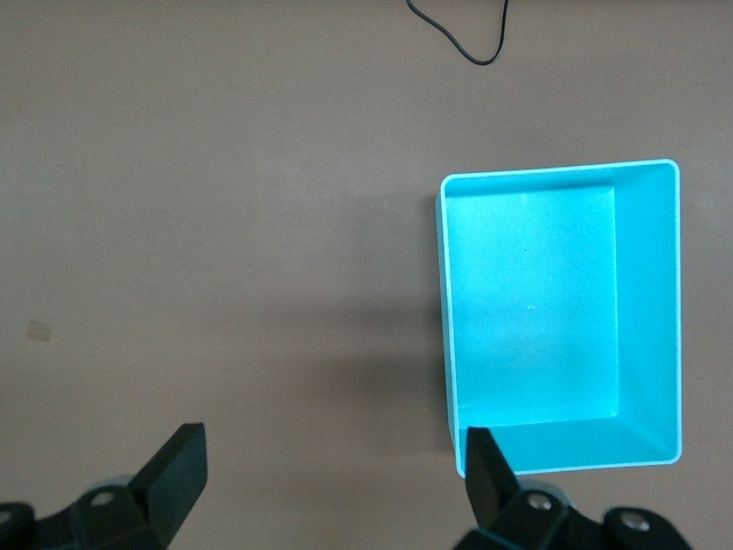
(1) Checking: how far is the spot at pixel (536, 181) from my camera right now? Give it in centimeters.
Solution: 49.6 centimeters
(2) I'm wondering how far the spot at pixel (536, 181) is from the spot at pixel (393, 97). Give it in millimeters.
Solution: 195 millimeters
